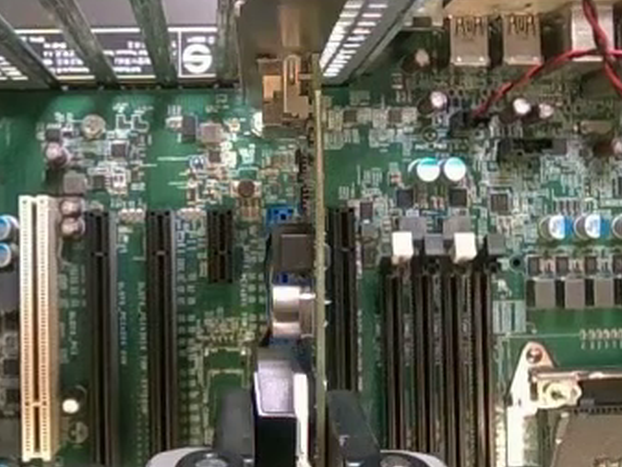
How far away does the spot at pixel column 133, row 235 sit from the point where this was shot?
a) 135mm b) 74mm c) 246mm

c

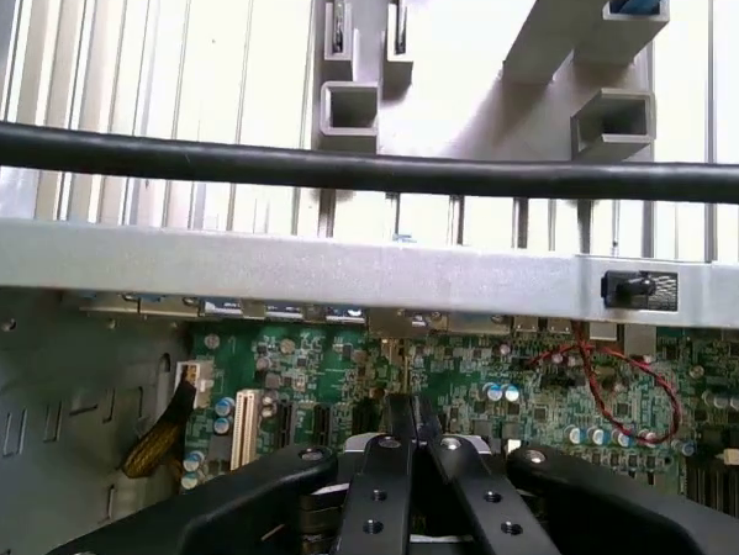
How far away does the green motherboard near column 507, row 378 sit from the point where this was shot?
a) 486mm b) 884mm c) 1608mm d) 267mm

d

